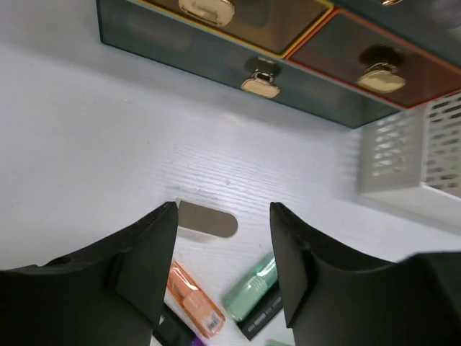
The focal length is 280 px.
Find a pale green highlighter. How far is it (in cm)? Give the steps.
Position in the image: (242, 298)
Endpoints: (244, 276), (263, 295)
Size in the image = √((263 − 244)² + (295 − 276)²) = 27 px
True size ≈ 2.7 cm
Distance from the camera = focal length × true size ÷ size in the image = 280 × 2.7 ÷ 27 = 28.0 cm
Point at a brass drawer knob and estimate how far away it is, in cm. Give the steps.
Position in the image: (215, 12)
Endpoints: (186, 13), (234, 13)
Size in the image = 234 − 186 = 48 px
True size ≈ 3.5 cm
Distance from the camera = focal length × true size ÷ size in the image = 280 × 3.5 ÷ 48 = 20.4 cm
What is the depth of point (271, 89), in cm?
28.8
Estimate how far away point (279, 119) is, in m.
0.348
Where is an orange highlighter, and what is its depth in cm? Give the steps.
Position in the image: (205, 315)
Endpoints: (182, 308), (202, 291)
Size in the image = √((202 − 182)² + (308 − 291)²) = 26 px
True size ≈ 2.4 cm
Distance from the camera = focal length × true size ÷ size in the image = 280 × 2.4 ÷ 26 = 25.8 cm
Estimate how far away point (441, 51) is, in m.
0.222
